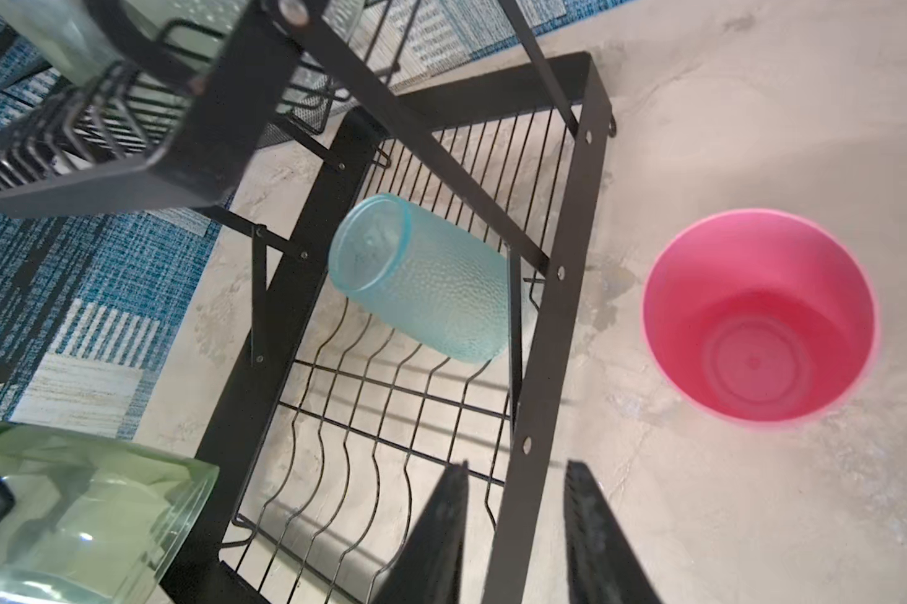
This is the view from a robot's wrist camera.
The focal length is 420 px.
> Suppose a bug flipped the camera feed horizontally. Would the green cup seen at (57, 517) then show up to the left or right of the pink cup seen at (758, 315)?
right
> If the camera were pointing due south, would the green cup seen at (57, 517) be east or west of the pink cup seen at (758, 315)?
east
